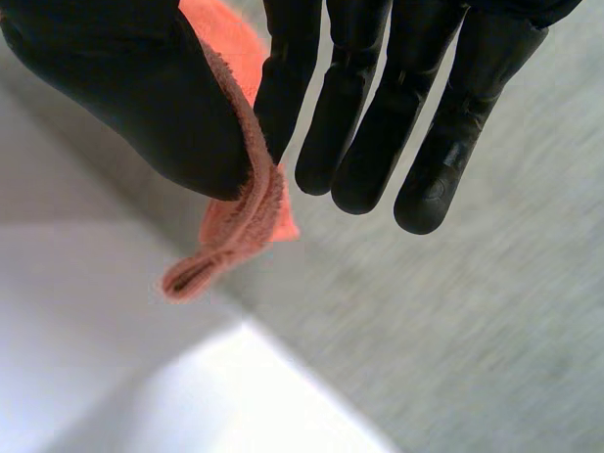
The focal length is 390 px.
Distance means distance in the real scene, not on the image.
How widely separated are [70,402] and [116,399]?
0.133 ft

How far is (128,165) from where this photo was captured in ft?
2.09

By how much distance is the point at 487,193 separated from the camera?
1.814ft

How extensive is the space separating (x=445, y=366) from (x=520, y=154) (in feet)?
1.09

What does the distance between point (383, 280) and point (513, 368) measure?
0.23 m

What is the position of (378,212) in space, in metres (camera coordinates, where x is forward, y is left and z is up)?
(0.582, -0.115, 0.021)

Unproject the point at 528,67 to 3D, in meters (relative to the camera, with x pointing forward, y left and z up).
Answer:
(0.524, -0.311, 0.220)

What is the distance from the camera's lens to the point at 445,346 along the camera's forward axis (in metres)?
0.58

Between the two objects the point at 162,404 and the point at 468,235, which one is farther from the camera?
the point at 468,235

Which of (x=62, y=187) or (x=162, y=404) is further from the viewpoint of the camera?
(x=62, y=187)

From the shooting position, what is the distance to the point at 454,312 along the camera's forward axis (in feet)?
1.90

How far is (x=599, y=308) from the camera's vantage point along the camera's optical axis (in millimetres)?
545

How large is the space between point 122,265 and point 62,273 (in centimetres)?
8.9

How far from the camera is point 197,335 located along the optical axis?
50.3 cm

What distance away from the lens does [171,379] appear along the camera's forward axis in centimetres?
42.0

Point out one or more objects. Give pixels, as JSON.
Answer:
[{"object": "orange towel", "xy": [235, 215]}]

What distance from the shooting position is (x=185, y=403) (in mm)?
407
